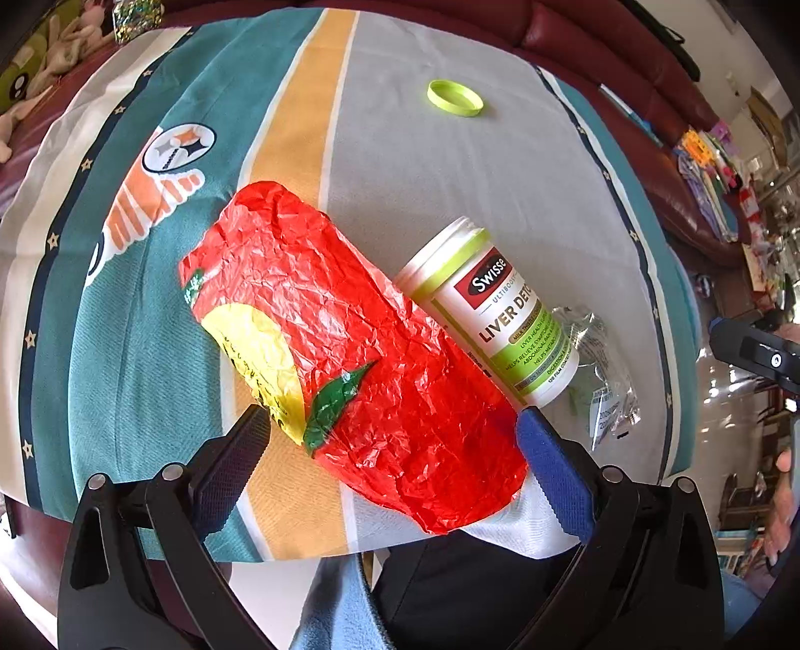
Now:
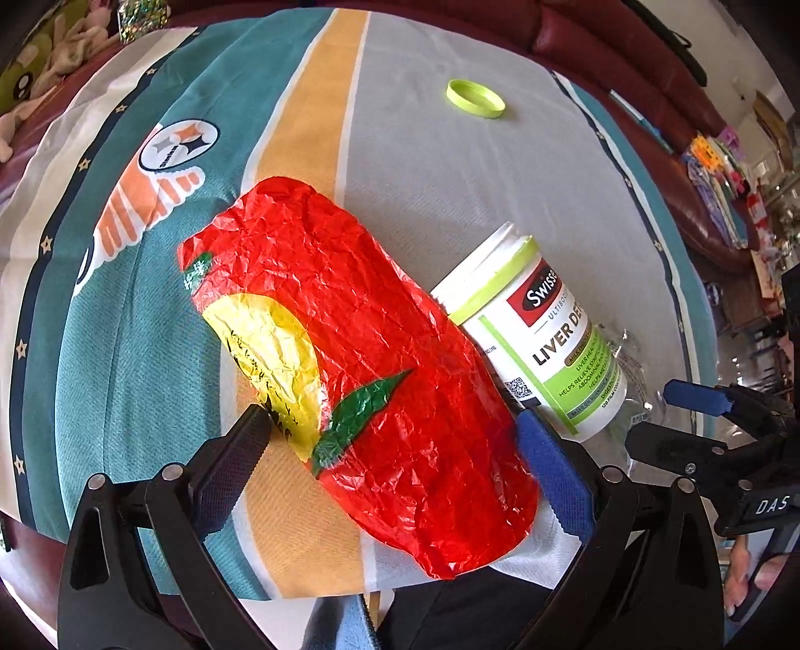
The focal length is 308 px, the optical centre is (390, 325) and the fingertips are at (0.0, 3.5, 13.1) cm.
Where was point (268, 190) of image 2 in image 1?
[246, 199]
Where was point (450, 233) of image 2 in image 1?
[423, 226]
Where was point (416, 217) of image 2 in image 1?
[393, 212]
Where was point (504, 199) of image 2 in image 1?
[477, 194]
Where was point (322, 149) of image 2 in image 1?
[309, 151]
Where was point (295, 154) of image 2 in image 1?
[285, 157]
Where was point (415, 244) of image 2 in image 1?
[390, 237]
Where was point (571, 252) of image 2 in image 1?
[541, 243]
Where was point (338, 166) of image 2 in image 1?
[323, 167]
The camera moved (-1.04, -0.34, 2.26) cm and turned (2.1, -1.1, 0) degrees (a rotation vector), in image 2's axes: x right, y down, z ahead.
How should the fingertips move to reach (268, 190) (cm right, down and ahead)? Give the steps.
Match in image 1: (246, 199)
Lens distortion: too large to triangulate
Depth by eye ≈ 11.9 cm
Right of the camera ≈ -5.4 cm
Down from the camera ≈ -5.9 cm
From the fingertips = (right, down, depth) − fingertips = (-5.4, -5.9, 11.9) − (0.0, 3.5, 13.1) = (-5.4, -9.4, -1.2) cm
If I closed now, would that point be between the fingertips? no
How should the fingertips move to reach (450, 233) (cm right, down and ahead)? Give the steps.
Match in image 1: (423, 226)
Lens distortion: too large to triangulate
Depth by eye ≈ 16.2 cm
Right of the camera ≈ 3.3 cm
Down from the camera ≈ -5.0 cm
From the fingertips = (right, down, depth) − fingertips = (3.3, -5.0, 16.2) − (0.0, 3.5, 13.1) = (3.3, -8.5, 3.1) cm
If I closed now, would that point be between the fingertips? no
